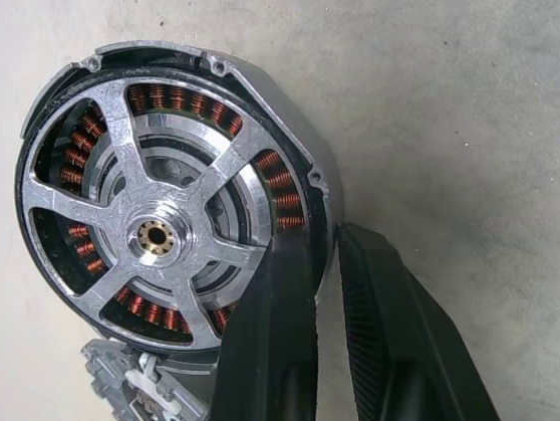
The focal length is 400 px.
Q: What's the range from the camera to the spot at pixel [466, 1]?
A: Around 8.6 centimetres.
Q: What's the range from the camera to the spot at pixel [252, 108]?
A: Around 8.8 centimetres.
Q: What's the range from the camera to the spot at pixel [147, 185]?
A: Around 9.4 centimetres.
